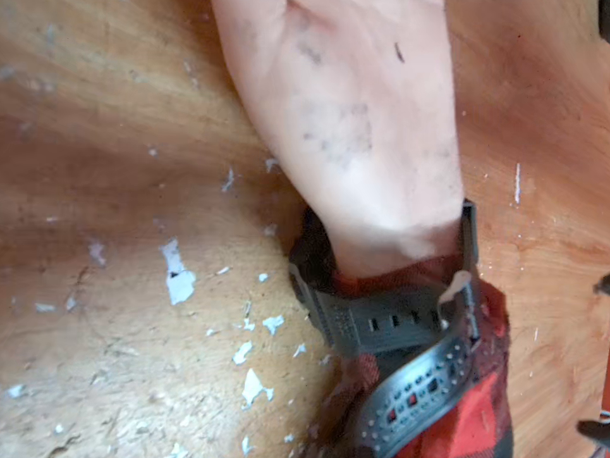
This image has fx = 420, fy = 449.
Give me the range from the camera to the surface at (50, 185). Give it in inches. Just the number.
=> 4.6
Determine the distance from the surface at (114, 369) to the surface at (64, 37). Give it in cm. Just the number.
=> 8.6
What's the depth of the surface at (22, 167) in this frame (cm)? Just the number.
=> 11.2
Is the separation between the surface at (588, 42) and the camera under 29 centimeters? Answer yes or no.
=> no
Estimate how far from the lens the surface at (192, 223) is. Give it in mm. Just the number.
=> 142
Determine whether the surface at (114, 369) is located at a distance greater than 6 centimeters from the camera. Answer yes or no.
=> yes
